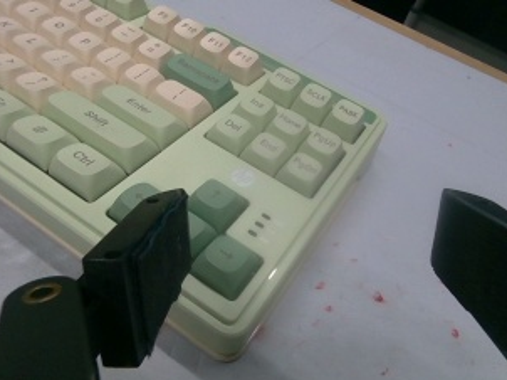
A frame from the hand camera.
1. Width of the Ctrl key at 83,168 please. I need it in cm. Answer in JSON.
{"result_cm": 2.3}
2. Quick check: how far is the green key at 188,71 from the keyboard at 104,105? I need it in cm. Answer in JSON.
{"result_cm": 4.4}
